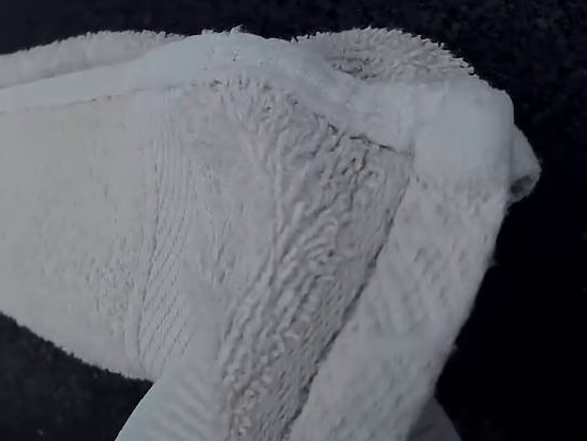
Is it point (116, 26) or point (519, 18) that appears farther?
point (116, 26)

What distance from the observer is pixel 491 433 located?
113mm

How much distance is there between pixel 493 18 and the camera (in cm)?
10.8

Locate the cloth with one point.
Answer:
(286,250)

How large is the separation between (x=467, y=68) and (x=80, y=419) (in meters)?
0.177

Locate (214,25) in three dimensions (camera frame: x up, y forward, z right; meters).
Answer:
(0.051, 0.150, -0.020)

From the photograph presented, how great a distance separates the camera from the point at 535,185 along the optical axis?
0.347 feet

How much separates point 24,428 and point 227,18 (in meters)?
0.197

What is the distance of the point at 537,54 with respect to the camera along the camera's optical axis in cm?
10.3

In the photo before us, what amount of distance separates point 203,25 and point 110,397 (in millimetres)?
122

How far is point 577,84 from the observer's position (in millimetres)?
99

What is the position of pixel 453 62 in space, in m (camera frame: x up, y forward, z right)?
(0.031, 0.113, 0.032)

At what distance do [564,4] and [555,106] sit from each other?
0.83 inches

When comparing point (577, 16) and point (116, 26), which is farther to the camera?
point (116, 26)

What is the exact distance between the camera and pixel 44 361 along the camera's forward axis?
213mm

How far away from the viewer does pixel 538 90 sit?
104 mm

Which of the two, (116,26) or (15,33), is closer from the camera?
(116,26)

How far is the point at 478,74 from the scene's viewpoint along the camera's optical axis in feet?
0.364
